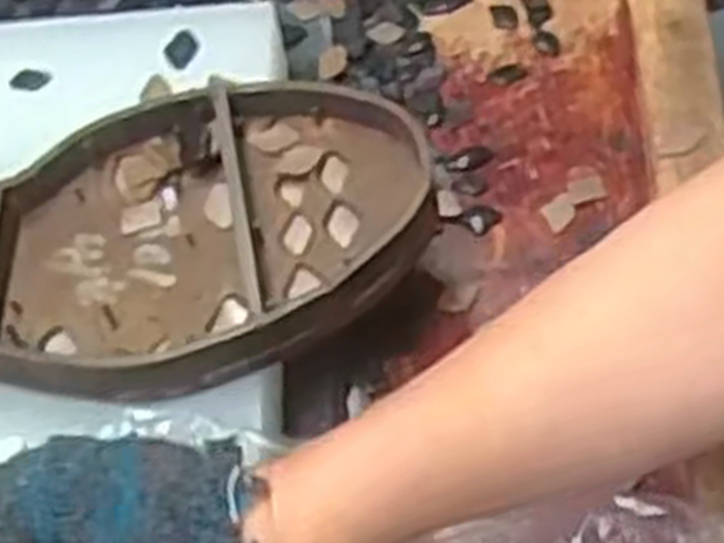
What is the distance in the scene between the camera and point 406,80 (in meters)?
0.60

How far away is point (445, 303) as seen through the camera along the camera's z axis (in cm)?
54.0

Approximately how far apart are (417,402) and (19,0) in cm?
36.4

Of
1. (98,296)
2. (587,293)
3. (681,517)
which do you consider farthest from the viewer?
(98,296)

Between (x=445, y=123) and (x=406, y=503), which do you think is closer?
(x=406, y=503)

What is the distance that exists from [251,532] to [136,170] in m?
0.18

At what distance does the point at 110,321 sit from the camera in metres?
0.47

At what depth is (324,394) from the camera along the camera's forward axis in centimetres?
51.6

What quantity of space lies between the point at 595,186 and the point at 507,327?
18.5 centimetres

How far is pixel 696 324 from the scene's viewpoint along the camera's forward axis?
0.37 m

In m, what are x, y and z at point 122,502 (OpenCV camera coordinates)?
(-0.066, 0.064, 0.374)

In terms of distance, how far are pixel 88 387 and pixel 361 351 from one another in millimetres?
111

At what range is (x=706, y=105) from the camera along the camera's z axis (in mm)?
544

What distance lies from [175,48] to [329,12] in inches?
3.60

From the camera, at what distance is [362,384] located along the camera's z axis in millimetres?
518

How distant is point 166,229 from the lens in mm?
499

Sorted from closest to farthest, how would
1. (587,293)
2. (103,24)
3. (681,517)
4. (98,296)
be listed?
(587,293)
(681,517)
(98,296)
(103,24)

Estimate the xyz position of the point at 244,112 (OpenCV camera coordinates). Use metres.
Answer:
(-0.045, -0.062, 0.509)

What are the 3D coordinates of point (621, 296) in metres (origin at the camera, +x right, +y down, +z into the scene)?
(0.075, 0.007, 0.376)

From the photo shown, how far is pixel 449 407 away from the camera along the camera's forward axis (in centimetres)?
38.6

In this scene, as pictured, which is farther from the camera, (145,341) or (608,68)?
(608,68)

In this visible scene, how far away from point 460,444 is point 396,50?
27.8 centimetres
